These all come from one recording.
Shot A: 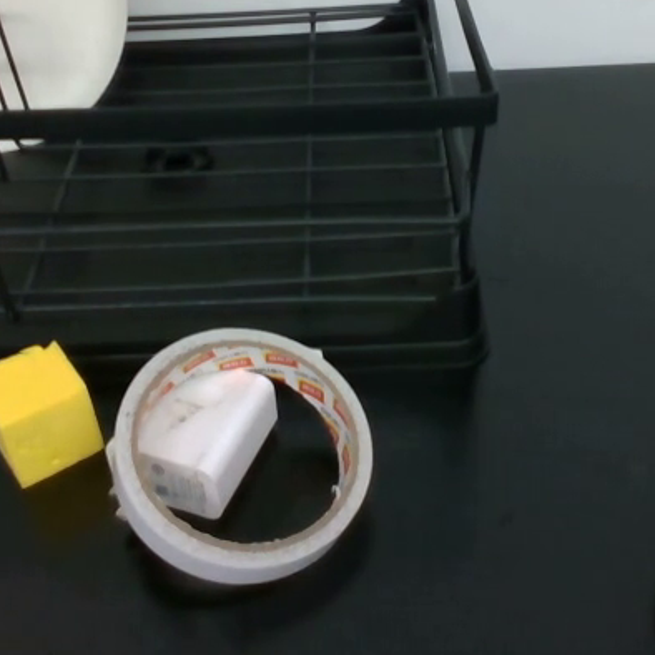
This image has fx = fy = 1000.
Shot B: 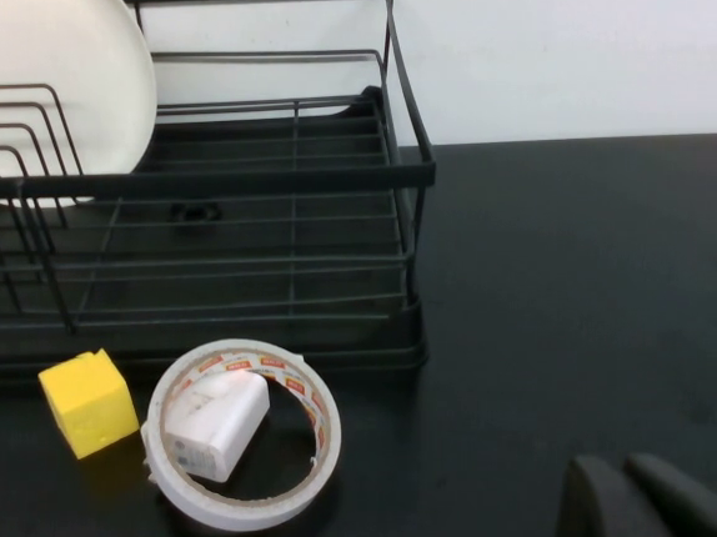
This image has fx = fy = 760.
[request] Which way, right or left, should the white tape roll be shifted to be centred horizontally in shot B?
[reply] Right.
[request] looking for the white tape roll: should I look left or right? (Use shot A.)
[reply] Left.
